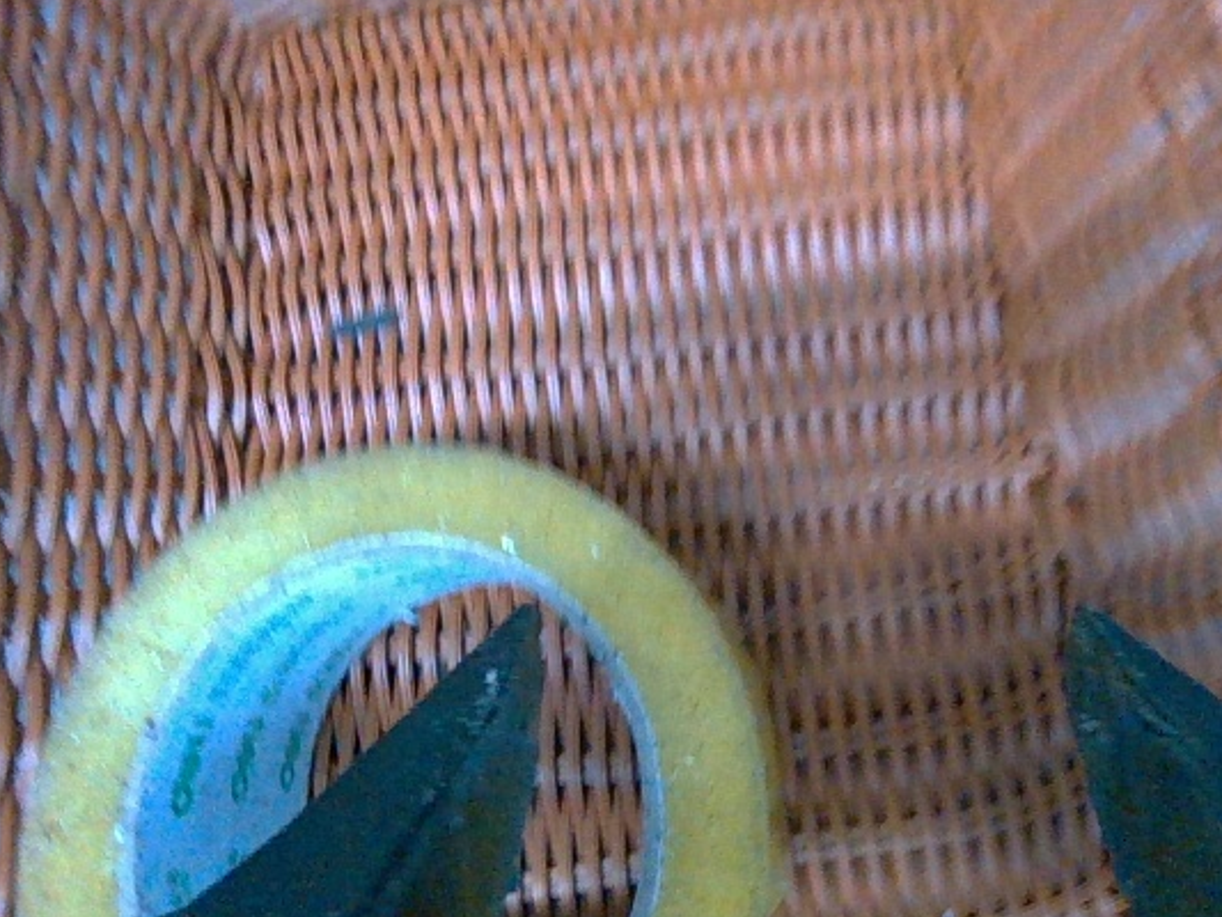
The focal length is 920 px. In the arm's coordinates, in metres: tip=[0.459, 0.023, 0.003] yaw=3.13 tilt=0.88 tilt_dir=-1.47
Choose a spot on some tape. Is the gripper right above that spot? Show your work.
Tape: pixel (666, 688)
Where the gripper would land: (804, 683)
Error right in the picture ≈ -0.017 m
Error up in the picture ≈ -0.005 m
Picture right, in the arm's axes = (cos(yaw), sin(yaw)) = (cos(3.13), sin(3.13)) = (-1.000, 0.012)
Picture up, in the arm's axes = (-sin(yaw), cos(yaw)) = (-0.012, -1.000)
Move = error right × picture right + error up × picture up = -0.017 × (-1.000, 0.012) + (-0.005) × (-0.012, -1.000) = (0.017, 0.005) m
Target = tip + move = (0.459, 0.023) + (0.017, 0.005) = (0.476, 0.028) m
Length of the move = √(0.017² + 0.005²) = 0.018 m
Lined up (within 0.02 m)? 0.018 < 0.02, so yes
